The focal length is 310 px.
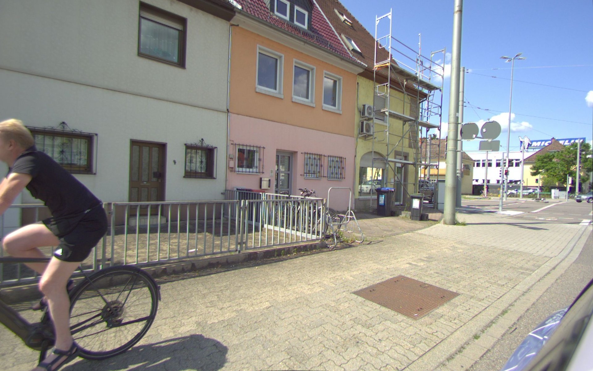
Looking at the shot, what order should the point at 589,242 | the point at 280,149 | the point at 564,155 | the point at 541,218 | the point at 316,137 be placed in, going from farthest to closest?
the point at 564,155 > the point at 541,218 > the point at 316,137 > the point at 280,149 > the point at 589,242

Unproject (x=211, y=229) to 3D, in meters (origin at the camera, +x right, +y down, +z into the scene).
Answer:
(-2.01, 1.13, 7.58)

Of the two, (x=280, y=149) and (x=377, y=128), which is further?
(x=377, y=128)

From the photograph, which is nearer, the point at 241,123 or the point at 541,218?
the point at 241,123

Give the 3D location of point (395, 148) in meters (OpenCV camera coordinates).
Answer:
(5.32, -1.67, 15.84)

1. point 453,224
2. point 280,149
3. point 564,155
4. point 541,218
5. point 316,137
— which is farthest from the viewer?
point 564,155

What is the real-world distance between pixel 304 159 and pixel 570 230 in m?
9.11

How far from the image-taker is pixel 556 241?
7.91m

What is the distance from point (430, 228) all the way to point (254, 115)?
6.48 metres

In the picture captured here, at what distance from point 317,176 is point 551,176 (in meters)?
52.6

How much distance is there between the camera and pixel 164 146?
841 centimetres

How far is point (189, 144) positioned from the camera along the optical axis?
874 centimetres

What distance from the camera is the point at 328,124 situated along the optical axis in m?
12.6

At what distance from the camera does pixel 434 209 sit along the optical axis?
15544mm

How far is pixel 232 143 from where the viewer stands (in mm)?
9691

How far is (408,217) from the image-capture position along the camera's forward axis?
11.2m

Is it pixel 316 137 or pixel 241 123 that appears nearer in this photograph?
pixel 241 123

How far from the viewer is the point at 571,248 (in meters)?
7.17

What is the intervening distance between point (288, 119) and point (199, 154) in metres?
3.51

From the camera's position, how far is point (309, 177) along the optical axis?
38.8ft

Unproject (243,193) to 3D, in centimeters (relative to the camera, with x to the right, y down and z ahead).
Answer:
(-138, 30, 866)

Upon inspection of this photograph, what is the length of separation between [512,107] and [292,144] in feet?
99.6

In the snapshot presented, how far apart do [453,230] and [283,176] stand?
6099 mm
